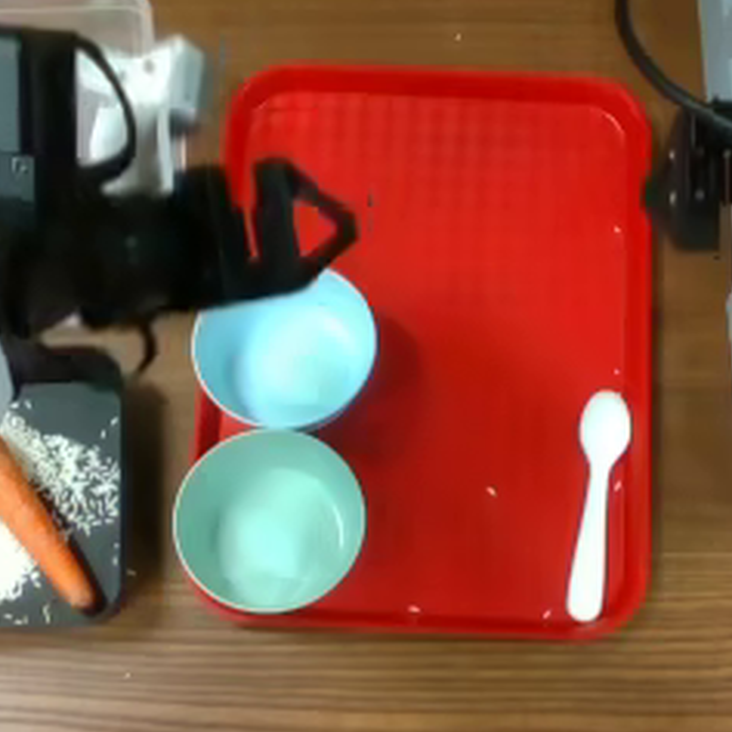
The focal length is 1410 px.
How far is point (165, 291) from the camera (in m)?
0.678
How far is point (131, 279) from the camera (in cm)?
65.4
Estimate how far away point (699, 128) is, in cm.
64.5
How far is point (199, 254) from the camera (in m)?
0.673
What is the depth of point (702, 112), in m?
0.645
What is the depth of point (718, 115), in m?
0.648
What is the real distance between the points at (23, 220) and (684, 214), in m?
0.297
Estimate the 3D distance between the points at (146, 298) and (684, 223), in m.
0.256
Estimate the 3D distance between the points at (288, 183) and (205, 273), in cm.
5.8
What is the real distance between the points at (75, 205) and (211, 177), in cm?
6.5
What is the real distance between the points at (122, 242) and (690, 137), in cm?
26.4
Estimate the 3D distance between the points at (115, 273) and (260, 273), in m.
0.071
